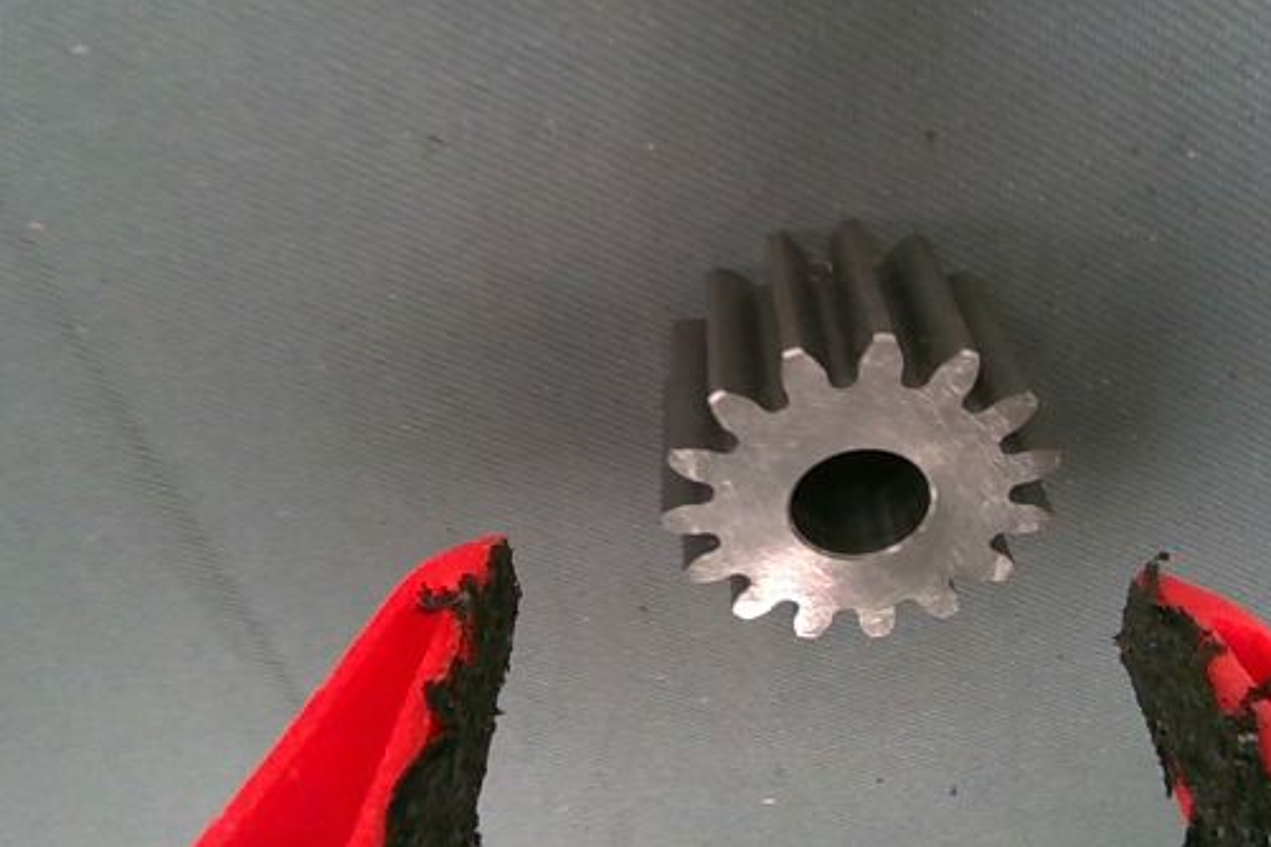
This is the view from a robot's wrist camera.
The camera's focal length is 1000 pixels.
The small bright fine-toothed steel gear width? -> approx. 3.6 centimetres
